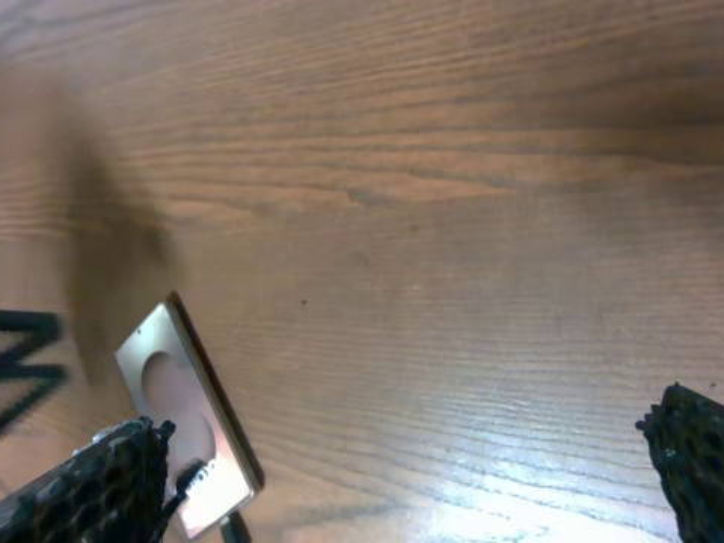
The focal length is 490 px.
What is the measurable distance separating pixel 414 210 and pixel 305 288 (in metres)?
0.091

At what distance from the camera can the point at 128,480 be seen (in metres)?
0.085

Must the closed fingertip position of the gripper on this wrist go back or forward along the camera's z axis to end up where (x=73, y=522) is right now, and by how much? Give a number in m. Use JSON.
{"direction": "back", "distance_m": 0.024}

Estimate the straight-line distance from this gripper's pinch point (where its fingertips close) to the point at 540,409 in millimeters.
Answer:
183

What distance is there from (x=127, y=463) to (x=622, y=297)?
22.9cm

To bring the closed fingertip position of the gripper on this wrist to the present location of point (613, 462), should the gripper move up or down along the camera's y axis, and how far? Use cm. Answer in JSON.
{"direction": "down", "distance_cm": 5.9}

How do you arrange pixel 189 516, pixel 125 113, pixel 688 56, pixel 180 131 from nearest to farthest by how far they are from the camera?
pixel 688 56 → pixel 189 516 → pixel 180 131 → pixel 125 113

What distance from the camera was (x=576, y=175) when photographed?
25.3cm

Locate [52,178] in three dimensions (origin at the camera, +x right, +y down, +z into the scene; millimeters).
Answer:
(-302, -91, 493)

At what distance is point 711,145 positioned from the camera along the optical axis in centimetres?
22.4

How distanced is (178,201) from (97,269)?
11.0 centimetres

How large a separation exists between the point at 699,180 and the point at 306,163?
23.3 cm

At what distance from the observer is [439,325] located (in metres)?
0.283

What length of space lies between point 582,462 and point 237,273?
0.254 m

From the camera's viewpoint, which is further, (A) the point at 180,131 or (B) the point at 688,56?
(A) the point at 180,131

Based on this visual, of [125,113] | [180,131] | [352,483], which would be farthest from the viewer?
[125,113]

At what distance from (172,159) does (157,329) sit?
0.139m

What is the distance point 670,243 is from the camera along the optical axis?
0.749 ft

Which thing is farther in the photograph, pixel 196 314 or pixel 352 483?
pixel 196 314

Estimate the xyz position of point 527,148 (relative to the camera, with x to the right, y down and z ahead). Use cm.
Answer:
(9.2, -6.9, 26.7)

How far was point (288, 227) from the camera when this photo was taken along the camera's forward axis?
34.3 cm

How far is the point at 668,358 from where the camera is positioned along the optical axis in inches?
8.83

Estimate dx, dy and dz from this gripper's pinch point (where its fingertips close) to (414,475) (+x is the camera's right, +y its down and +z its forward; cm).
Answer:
(2.5, 8.4, 18.6)

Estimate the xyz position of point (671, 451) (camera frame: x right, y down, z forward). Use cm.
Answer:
(5.7, 3.3, 8.6)

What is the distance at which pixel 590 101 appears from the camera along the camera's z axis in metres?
0.253

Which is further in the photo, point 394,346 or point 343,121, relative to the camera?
point 343,121

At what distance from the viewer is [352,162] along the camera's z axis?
323 millimetres
